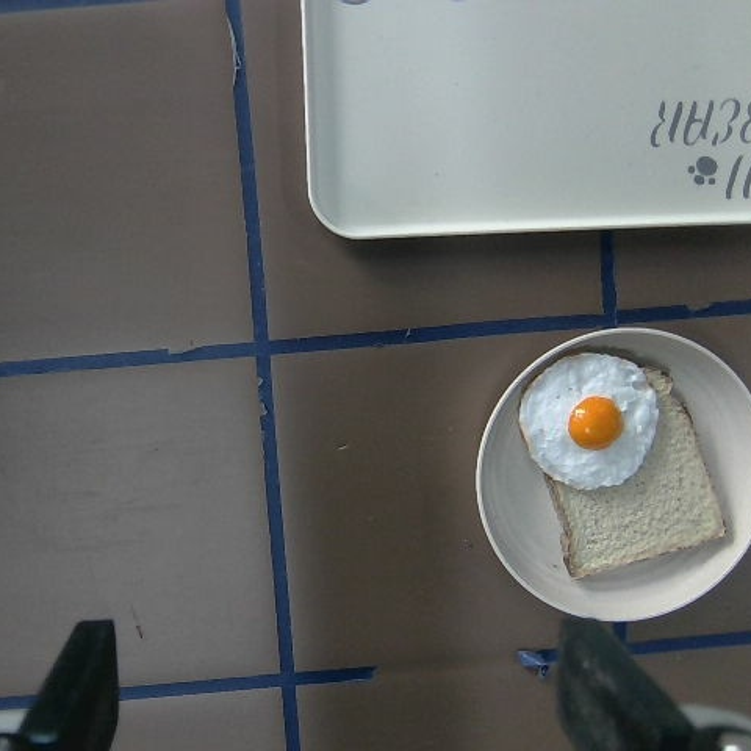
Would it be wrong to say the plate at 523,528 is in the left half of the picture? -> Yes.
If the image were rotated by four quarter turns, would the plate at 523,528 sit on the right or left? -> Right.
